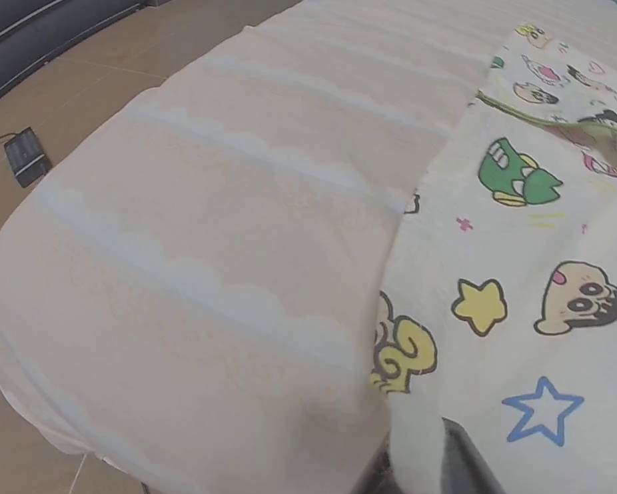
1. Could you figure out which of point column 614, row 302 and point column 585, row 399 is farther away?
point column 614, row 302
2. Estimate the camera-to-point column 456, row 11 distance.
~35.4 centimeters
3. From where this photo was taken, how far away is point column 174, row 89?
~22.9 centimeters
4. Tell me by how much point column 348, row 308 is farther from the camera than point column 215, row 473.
~2.8 centimeters
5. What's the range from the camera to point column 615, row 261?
~12.2 centimeters
